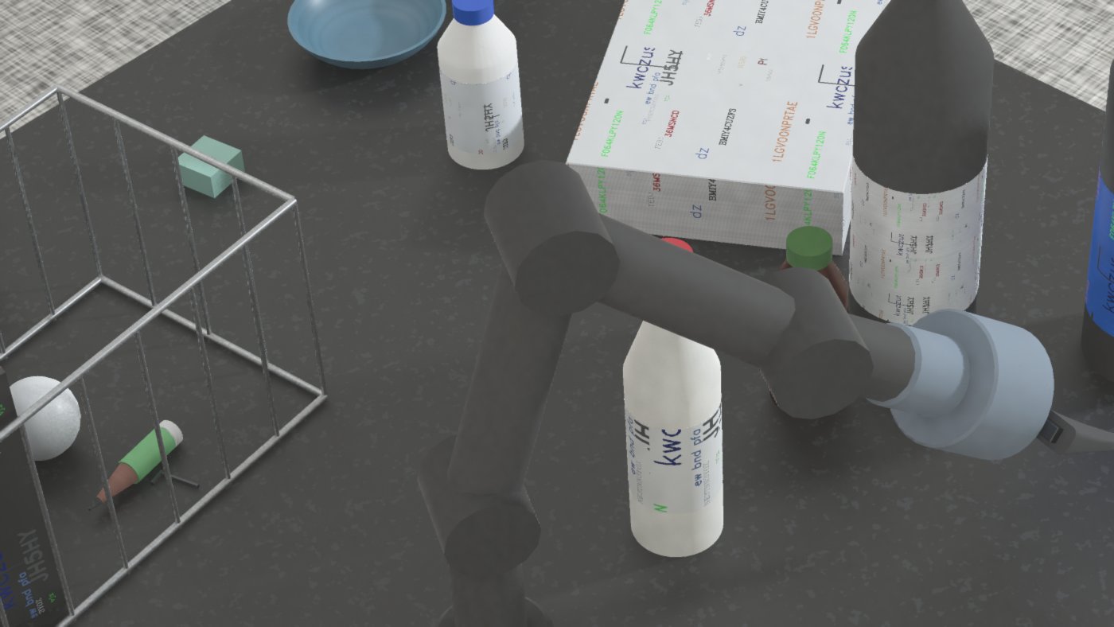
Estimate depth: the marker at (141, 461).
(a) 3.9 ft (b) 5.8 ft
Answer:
(b) 5.8 ft
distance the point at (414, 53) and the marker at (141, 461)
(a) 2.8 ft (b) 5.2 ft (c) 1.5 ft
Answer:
(c) 1.5 ft
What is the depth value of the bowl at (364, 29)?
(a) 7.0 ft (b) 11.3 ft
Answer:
(a) 7.0 ft
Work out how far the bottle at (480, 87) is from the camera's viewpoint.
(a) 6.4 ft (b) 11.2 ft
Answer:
(a) 6.4 ft
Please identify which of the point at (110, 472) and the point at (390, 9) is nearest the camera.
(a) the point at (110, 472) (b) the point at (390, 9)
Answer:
(a) the point at (110, 472)
